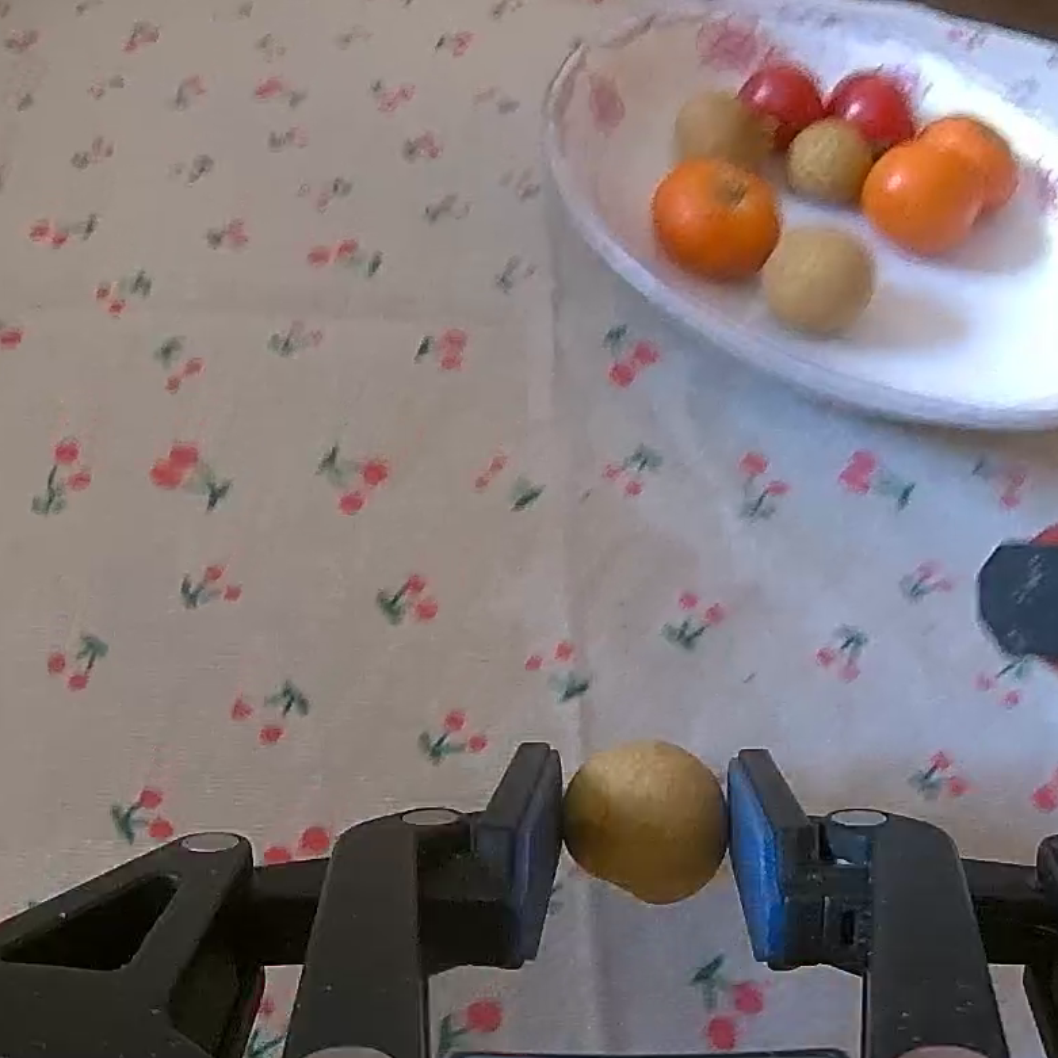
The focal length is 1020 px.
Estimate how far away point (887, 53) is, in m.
0.318
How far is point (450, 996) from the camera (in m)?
0.163
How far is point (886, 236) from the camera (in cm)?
28.1
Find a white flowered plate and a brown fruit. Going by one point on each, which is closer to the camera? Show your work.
White flowered plate: pixel (1042, 323), depth ≈ 28.2 cm
Brown fruit: pixel (642, 806), depth ≈ 13.5 cm
Comparison: 13.5 < 28.2
Closer: brown fruit
